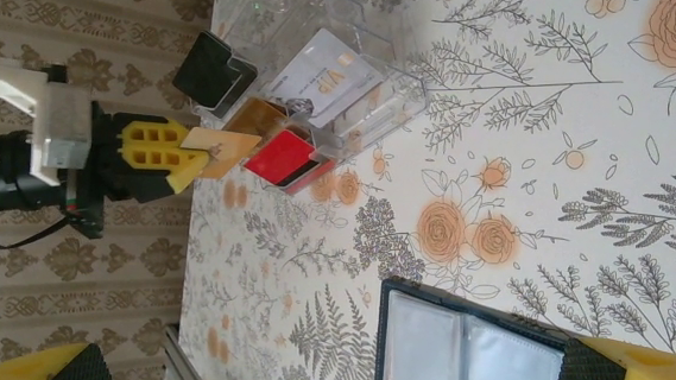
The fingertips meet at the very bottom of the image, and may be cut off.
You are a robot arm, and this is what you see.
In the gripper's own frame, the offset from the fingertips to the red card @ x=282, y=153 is 4.1 cm to the left, 7.5 cm down and 31.3 cm forward.
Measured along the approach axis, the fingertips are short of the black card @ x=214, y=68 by 33.2 cm.
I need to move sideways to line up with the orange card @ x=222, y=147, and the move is 8.6 cm to the left.
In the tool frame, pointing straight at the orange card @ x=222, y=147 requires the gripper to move down.
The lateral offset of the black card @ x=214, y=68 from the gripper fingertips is 9.7 cm to the left.
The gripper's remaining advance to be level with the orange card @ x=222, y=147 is 28.5 cm.
